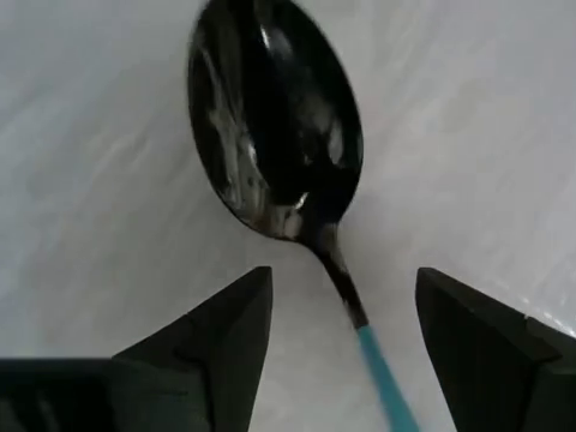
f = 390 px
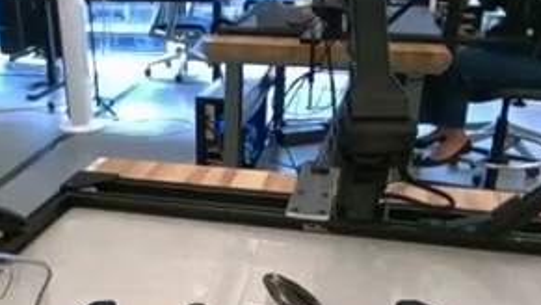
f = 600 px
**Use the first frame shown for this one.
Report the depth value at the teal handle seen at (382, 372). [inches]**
Approx. 5.1 inches

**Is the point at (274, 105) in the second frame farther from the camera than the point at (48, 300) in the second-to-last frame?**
Yes

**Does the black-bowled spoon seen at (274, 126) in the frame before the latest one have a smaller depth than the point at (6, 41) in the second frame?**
Yes

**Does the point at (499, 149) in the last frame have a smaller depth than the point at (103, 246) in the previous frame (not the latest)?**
No

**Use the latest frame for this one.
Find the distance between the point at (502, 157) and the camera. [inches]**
Approx. 107.0 inches

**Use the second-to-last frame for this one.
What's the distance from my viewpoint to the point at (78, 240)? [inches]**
Approx. 4.1 inches

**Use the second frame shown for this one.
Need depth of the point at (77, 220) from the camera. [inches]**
Approx. 28.2 inches

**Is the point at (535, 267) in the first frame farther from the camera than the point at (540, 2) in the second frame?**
No

